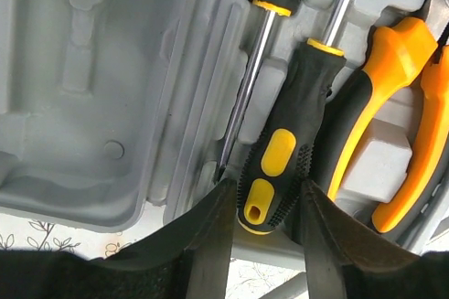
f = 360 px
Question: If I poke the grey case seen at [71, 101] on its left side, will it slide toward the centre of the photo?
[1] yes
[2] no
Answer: 1

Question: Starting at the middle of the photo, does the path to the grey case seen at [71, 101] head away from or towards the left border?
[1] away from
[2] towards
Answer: 2

